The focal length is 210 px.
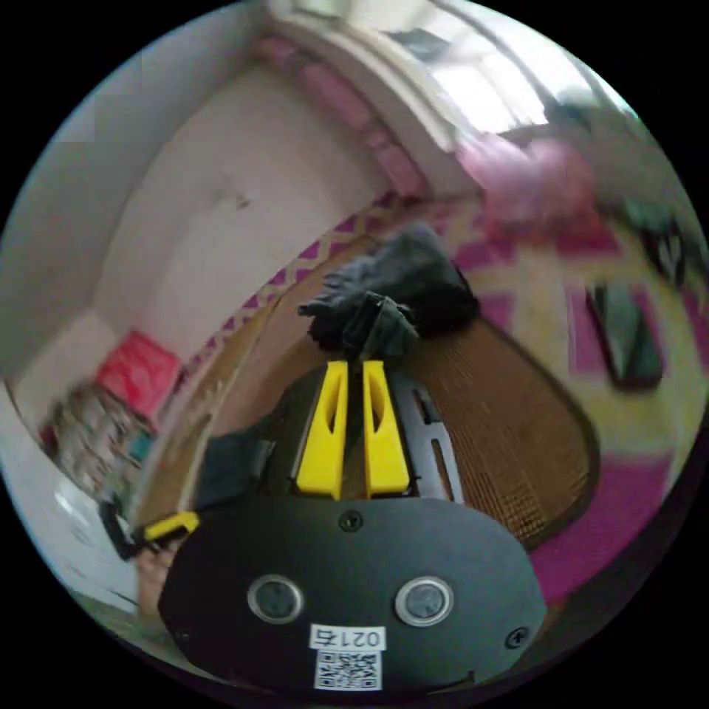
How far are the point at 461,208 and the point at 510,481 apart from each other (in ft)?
5.287

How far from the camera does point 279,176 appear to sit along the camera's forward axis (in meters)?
1.770

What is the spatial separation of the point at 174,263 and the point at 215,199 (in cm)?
105.0

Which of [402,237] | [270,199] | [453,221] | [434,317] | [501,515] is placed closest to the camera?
[501,515]

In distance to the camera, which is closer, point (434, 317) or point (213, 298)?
point (434, 317)

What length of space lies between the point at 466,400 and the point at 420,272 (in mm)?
320

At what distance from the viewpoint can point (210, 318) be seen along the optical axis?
8.726 ft

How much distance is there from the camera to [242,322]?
9.004 ft

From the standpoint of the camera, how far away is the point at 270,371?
0.967 metres

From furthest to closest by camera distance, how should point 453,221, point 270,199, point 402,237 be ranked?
point 270,199 > point 453,221 > point 402,237

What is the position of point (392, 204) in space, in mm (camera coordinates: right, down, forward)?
(485, -1771, 2012)

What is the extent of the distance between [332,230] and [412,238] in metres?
1.958

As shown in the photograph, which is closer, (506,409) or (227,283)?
(506,409)

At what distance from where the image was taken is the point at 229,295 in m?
2.506

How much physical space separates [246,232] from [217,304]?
1.095 m

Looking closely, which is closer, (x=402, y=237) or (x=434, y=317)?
(x=434, y=317)

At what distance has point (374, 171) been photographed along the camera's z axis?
1.797m

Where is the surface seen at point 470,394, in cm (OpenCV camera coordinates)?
(22.8, 6.8, 35.7)

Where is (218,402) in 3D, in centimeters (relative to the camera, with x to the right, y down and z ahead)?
(-79.8, 26.8, 109.6)

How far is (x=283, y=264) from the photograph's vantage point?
2.386 metres

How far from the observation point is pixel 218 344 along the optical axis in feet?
9.534

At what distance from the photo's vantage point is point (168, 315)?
249.7cm

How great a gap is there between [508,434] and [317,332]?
0.586 meters
